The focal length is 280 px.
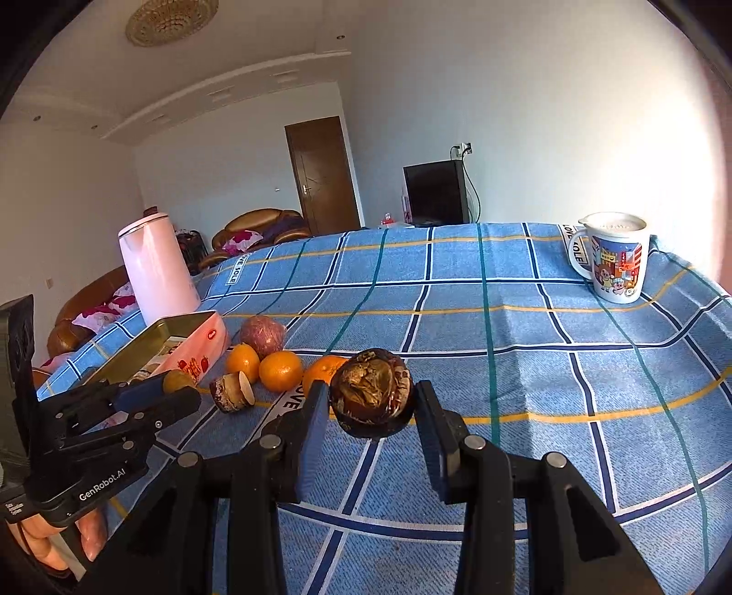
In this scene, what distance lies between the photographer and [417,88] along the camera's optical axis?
5.328 ft

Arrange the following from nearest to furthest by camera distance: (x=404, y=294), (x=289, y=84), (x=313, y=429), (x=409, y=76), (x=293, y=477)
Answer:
1. (x=293, y=477)
2. (x=313, y=429)
3. (x=404, y=294)
4. (x=409, y=76)
5. (x=289, y=84)

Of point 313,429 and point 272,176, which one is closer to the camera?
point 313,429

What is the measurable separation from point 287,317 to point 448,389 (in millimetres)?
246

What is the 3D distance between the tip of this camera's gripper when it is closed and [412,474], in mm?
64

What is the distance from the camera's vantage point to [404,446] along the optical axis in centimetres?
16.6

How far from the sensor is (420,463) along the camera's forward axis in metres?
0.152

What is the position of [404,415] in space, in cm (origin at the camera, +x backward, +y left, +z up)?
(-10.3, -1.4, -3.8)

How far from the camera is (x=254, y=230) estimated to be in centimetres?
346.9

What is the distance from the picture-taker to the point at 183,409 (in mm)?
142

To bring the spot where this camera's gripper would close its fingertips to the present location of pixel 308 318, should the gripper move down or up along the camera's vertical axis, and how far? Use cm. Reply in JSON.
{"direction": "up", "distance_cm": 3.2}

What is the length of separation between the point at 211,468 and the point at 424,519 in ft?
0.363

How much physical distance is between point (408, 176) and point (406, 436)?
7.061 ft

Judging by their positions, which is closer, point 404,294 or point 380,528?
point 380,528

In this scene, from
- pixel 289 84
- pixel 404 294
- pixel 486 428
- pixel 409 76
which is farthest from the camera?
pixel 289 84

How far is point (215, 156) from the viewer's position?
332.0 cm

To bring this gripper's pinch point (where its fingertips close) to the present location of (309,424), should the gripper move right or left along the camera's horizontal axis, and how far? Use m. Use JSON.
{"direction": "left", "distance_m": 0.020}

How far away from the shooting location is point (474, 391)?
0.191m

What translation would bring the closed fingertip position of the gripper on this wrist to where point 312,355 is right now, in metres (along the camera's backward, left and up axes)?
(-0.149, 0.058, -0.004)

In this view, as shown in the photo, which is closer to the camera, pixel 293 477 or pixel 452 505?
pixel 293 477

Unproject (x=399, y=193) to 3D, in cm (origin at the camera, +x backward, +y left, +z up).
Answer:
(-273.0, -31.5, 126.4)

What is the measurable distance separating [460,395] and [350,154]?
4.624 metres

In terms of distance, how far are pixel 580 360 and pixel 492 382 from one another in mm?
88

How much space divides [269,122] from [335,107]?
1.062 m

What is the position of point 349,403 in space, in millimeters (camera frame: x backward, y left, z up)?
(-105, 8, -34)

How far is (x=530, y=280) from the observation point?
1.091 feet

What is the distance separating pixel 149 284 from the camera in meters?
0.409
